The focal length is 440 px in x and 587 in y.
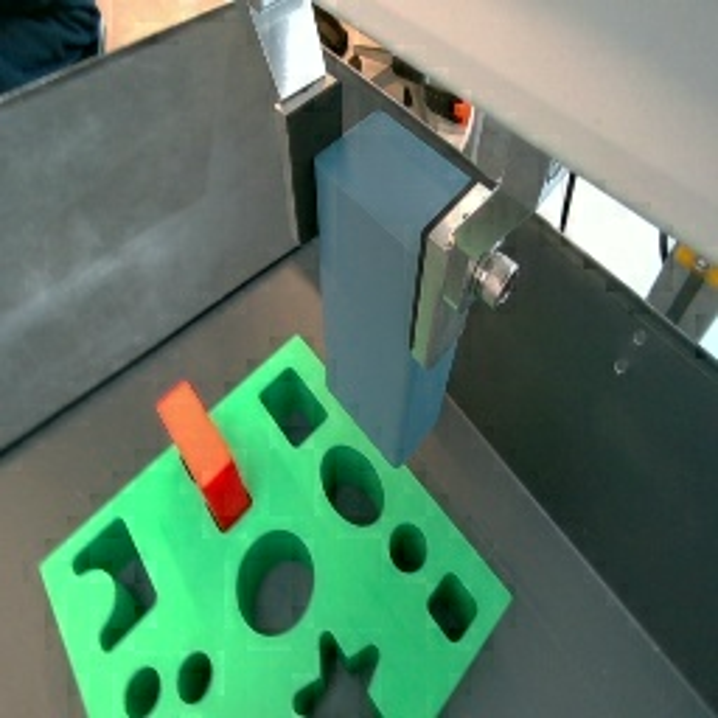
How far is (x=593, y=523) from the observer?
1.078 ft

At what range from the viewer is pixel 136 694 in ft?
0.896

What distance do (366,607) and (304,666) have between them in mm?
47

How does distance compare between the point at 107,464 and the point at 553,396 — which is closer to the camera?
the point at 553,396

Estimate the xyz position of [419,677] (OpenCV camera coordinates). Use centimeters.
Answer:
(4.2, 14.5, 26.4)

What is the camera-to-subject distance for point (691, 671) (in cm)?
29.8

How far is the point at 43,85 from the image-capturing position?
41.1cm

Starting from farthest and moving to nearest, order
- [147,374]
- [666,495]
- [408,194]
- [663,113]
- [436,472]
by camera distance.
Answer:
1. [147,374]
2. [436,472]
3. [666,495]
4. [408,194]
5. [663,113]

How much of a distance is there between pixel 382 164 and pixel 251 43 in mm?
427

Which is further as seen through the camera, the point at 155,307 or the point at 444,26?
the point at 155,307

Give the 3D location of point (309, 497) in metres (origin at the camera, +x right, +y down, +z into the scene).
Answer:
(-0.030, 0.076, 0.319)

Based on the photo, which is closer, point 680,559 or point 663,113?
point 663,113

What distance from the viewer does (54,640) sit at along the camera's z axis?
32.5 cm

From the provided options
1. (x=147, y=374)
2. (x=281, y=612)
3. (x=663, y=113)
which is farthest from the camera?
(x=147, y=374)

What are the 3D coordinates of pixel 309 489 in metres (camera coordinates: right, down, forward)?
(-0.030, 0.072, 0.322)

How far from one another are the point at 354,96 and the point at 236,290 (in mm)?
195

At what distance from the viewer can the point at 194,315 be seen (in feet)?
1.510

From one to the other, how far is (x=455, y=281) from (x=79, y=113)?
0.452 meters

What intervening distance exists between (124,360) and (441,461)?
0.315 m

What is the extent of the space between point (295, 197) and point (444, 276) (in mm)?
56

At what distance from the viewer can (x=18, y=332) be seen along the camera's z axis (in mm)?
398

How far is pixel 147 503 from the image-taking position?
321 millimetres

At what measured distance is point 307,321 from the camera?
461mm
